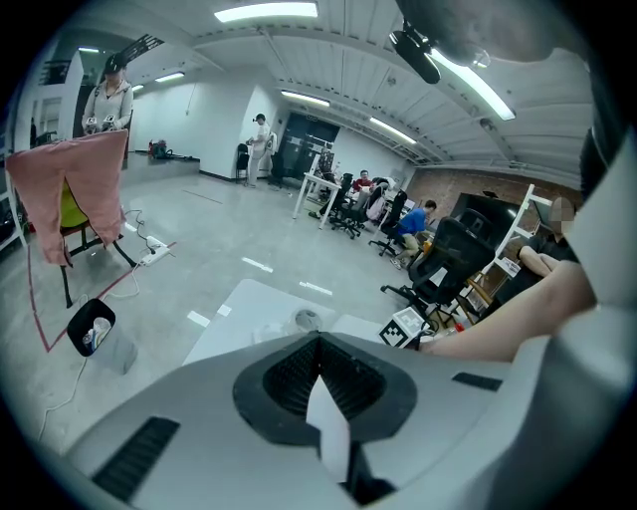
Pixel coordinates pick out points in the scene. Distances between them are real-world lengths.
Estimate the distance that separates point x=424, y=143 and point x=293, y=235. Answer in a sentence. The straight-line distance between point x=424, y=143 and point x=293, y=235 is 406.7 centimeters.
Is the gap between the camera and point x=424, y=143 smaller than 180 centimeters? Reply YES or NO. NO
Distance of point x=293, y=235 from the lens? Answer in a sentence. The distance between the lens and point x=293, y=235 is 194.5 centimeters.
